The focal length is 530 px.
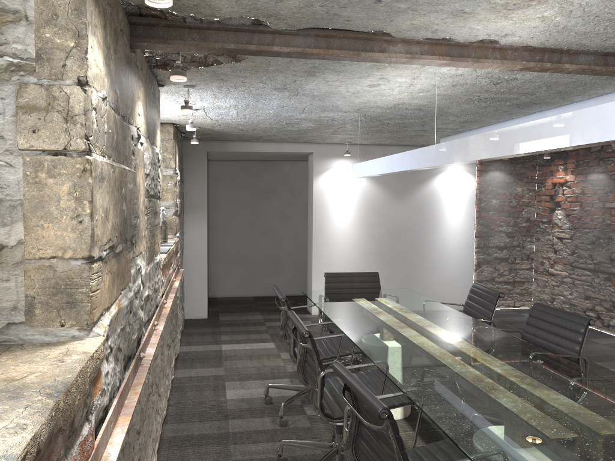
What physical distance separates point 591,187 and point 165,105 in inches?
150

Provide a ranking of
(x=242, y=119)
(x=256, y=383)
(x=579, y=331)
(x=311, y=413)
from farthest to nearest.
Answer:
(x=242, y=119), (x=256, y=383), (x=311, y=413), (x=579, y=331)

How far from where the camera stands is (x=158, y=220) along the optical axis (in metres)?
3.23

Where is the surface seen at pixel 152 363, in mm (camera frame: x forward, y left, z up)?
(2881, 840, -720)

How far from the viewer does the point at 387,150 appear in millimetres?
6752

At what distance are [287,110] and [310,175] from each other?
2.61 m

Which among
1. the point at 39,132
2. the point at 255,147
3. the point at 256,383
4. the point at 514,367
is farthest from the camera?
the point at 255,147

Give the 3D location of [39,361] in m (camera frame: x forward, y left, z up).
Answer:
(1.22, 0.62, -0.30)

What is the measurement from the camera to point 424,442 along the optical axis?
10.5 feet

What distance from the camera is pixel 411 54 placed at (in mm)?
2309

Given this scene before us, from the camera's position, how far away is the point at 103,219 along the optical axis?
1.52 meters

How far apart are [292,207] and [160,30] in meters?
5.83

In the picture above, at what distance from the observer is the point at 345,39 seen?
7.51ft

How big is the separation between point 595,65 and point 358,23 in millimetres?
1222

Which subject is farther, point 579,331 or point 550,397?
point 579,331

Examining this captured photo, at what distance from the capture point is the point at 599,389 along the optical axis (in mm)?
2099

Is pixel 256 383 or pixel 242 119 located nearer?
pixel 256 383

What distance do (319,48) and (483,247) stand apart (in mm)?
5130

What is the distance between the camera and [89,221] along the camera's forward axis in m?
1.38

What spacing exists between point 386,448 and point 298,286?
248 inches

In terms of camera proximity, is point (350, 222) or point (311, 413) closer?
point (311, 413)

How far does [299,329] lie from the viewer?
2.56m

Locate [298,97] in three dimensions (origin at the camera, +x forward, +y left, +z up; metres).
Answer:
(3.66, 0.06, 0.92)
